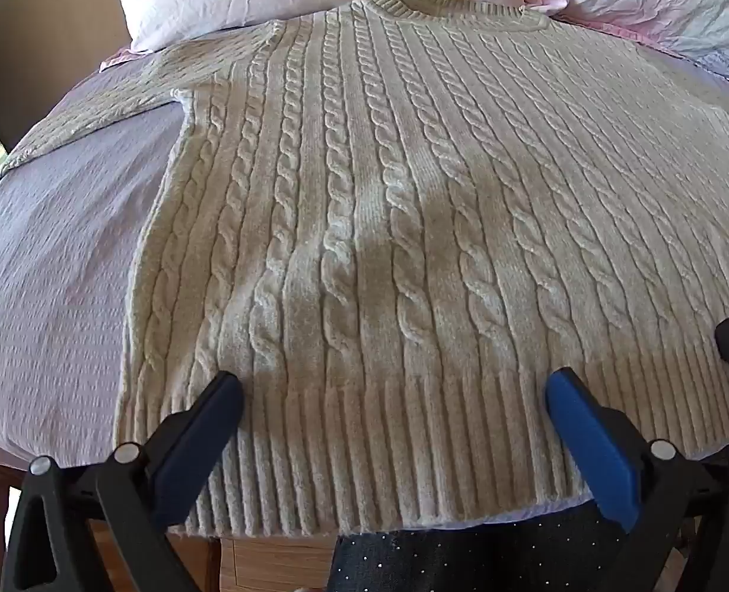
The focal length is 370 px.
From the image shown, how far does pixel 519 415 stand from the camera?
4.17 inches

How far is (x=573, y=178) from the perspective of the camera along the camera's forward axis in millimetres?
155

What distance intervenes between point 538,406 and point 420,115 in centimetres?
16.2

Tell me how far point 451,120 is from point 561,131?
0.223ft

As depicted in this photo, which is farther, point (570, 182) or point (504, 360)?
point (570, 182)

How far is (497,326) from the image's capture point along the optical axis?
0.120m

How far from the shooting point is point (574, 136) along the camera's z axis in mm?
175

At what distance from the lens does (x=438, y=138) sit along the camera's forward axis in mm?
173

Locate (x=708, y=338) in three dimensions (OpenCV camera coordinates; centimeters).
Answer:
(14.8, 2.1, 10.5)

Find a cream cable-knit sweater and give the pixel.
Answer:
(398, 196)

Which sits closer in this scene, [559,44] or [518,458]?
[518,458]

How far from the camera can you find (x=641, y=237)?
13.3cm

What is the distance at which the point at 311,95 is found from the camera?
0.683 feet

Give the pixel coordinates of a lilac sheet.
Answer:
(54, 267)

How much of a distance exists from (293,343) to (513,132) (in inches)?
6.27

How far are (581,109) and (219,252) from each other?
0.784 ft

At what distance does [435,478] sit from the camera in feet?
0.325

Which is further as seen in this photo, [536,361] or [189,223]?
[189,223]

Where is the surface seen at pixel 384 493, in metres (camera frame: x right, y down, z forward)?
(0.005, 0.059, 0.098)
